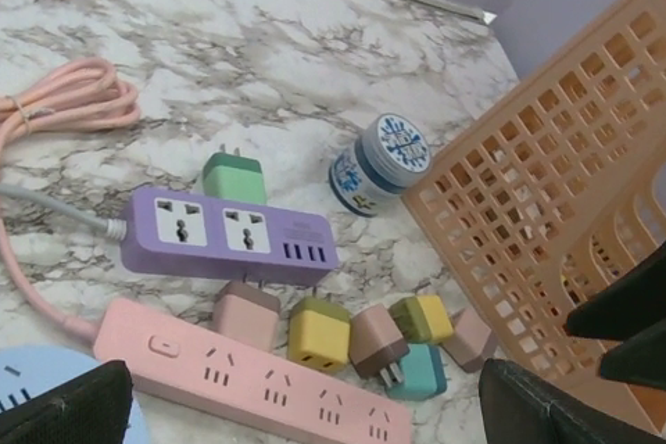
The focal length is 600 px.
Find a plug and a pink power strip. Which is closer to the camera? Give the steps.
Plug: at (244, 304), depth ≈ 40.6 cm
Pink power strip: at (192, 366), depth ≈ 36.3 cm
Depths: 36.3 < 40.6
Answer: pink power strip
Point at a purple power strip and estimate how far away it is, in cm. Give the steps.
Pixel: (200, 237)
Edge pixels: (226, 279), (235, 203)
Span in the image = √((235 - 226)² + (279 - 203)²) = 77 px
Real span ≈ 5.5 cm
Distance = focal length · real span / span in the image = 600 · 5.5 / 77 = 42.9 cm
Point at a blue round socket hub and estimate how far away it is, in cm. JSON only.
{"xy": [11, 373], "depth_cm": 30.3}
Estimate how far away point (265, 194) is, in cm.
49.7
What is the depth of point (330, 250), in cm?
47.0
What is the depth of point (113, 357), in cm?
33.8
